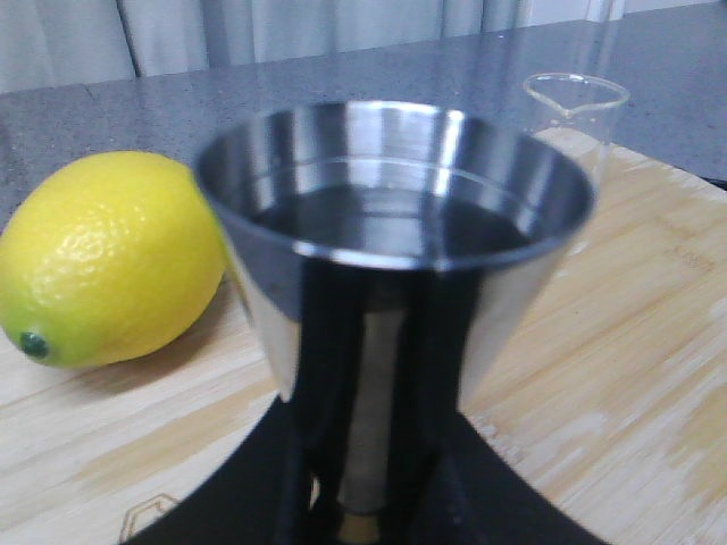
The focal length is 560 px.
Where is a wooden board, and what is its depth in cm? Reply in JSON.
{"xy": [602, 402], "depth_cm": 19.0}
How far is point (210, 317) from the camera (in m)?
0.219
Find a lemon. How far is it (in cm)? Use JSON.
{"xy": [111, 254], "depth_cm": 16.2}
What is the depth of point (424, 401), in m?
0.068
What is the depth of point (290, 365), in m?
0.068
